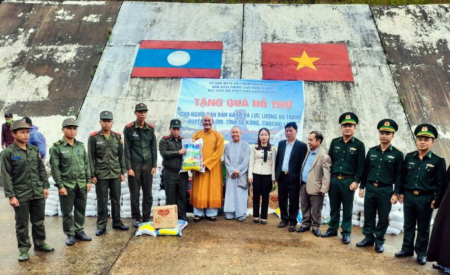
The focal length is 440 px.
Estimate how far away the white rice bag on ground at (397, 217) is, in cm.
675.0
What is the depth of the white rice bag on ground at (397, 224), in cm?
678.1
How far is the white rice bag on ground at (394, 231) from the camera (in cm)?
678.1
